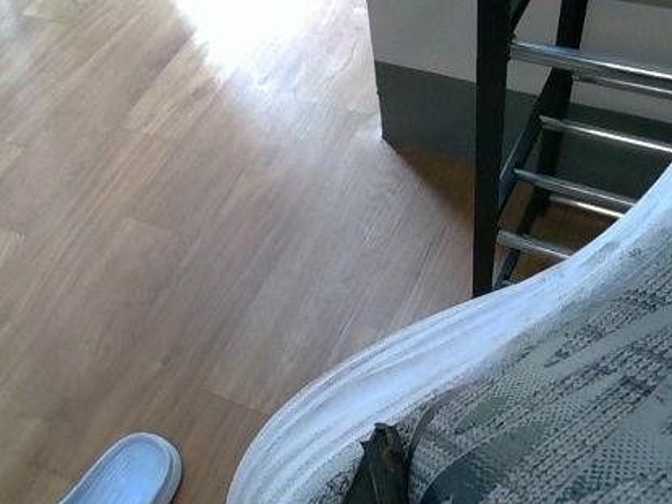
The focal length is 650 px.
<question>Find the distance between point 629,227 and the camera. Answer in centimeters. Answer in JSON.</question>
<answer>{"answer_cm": 14.9}</answer>
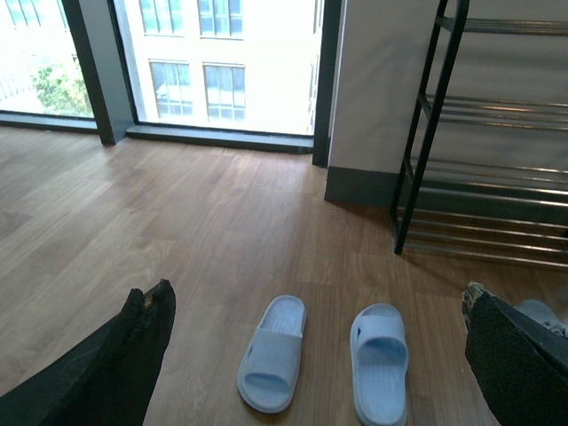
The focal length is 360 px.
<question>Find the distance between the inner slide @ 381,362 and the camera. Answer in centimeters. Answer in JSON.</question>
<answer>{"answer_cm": 59.1}</answer>
